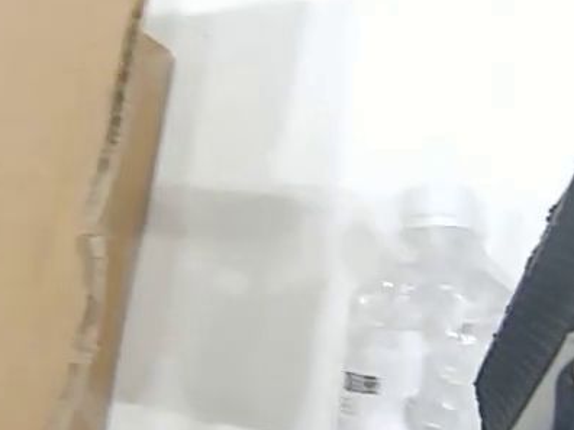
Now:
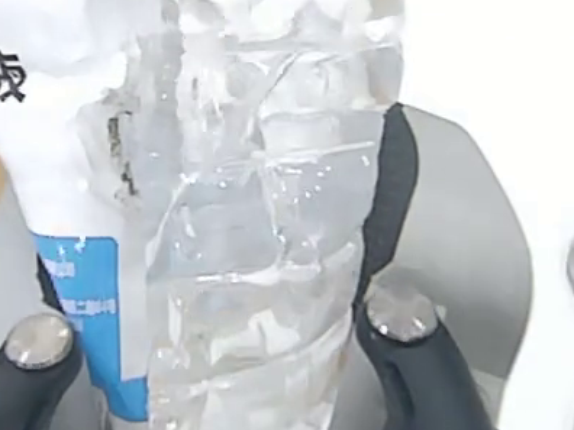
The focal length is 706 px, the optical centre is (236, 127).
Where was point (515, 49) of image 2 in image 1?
out of view
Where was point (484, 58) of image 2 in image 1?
out of view
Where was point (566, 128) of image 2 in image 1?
out of view
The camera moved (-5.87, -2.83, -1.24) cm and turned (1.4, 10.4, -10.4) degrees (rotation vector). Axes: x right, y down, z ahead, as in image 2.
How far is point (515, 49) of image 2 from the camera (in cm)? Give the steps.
Match in image 1: out of view, so can't triangulate
Depth by eye ≈ 38.7 cm
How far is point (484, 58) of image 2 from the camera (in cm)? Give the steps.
Match in image 1: out of view, so can't triangulate
Depth by eye ≈ 39.1 cm
